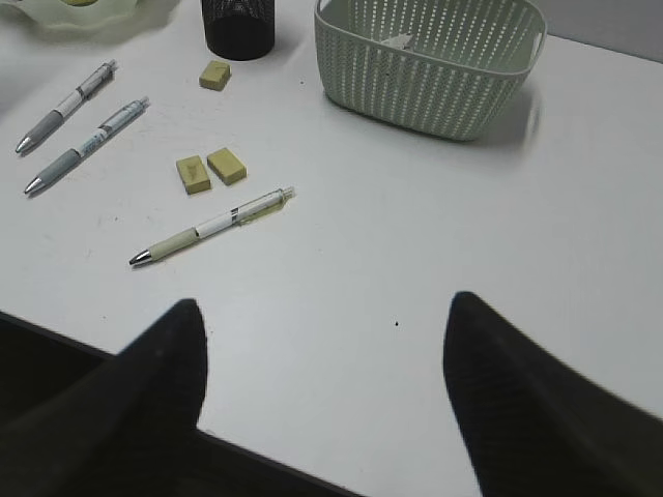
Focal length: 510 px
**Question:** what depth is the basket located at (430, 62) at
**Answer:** About 17.2 inches

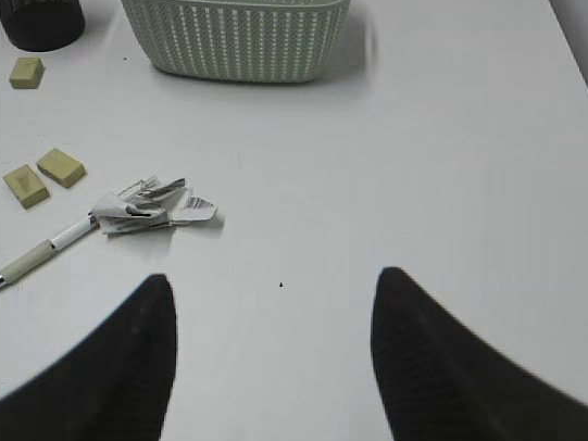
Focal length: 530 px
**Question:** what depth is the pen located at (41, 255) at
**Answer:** About 15.0 inches

